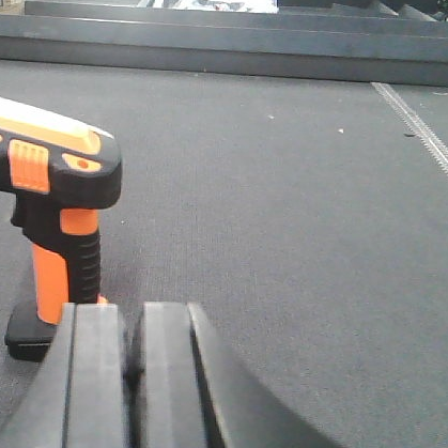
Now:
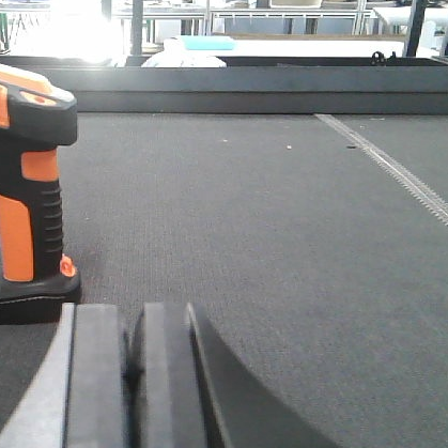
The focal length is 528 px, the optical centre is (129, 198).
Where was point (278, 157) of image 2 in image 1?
[328, 145]
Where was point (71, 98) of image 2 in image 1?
[116, 157]
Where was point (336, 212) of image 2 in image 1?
[387, 229]
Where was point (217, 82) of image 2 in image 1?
[267, 42]
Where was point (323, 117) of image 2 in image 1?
[380, 87]
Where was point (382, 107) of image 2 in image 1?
[447, 79]
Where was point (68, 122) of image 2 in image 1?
[112, 187]
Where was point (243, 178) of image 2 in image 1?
[288, 172]
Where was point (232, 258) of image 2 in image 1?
[273, 287]
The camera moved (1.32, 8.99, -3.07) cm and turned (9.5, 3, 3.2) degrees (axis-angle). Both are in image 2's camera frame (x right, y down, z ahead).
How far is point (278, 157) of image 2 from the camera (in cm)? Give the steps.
Match in image 1: (328, 145)
Lens distortion: small
Without the rotation = (328, 145) rotated by (-9.5, -3, -3.2) degrees = (295, 223)
Disparity in y = 223 - 157 = 66 px
Pixels from centre = 223 - 198 = 25 px
Depth = (focal length * move down - pixels from centre * move ahead) / disparity = (528 * 8.99 - 25 * (-3.07)) / 66 = (4746.72 - (-76.75)) / 66 = 4823.47 / 66 = 73.1 cm
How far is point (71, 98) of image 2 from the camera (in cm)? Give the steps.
Match in image 1: (116, 157)
Lens distortion: small
Without the rotation = (116, 157) rotated by (-9.5, -3, -3.2) degrees = (88, 246)
Disparity in y = 246 - 98 = 148 px
Pixels from centre = 246 - 198 = 48 px
Depth = (focal length * move down - pixels from centre * move ahead) / disparity = (528 * 8.99 - 48 * (-3.07)) / 148 = (4746.72 - (-147.36)) / 148 = 4894.08 / 148 = 33.1 cm
